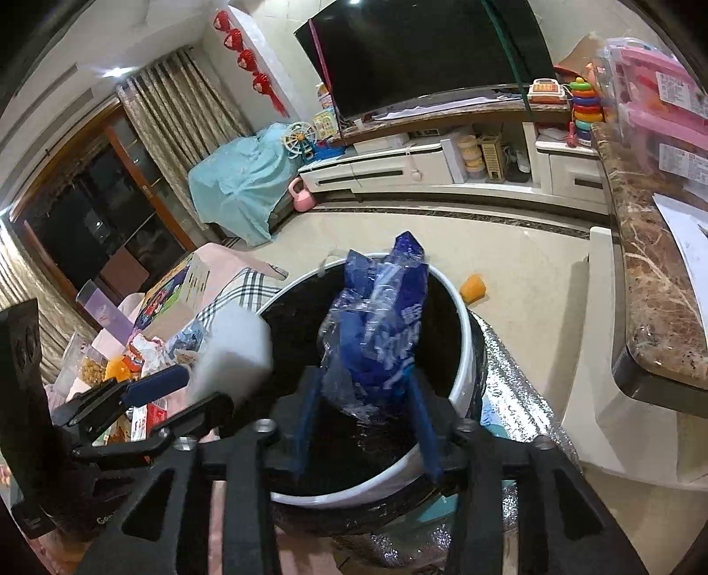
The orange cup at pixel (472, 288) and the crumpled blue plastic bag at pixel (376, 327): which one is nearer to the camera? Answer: the crumpled blue plastic bag
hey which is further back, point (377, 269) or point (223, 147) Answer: point (223, 147)
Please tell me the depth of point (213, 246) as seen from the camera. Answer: about 64.4 cm
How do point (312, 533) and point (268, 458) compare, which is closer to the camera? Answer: point (268, 458)
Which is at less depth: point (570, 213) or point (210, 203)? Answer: point (570, 213)
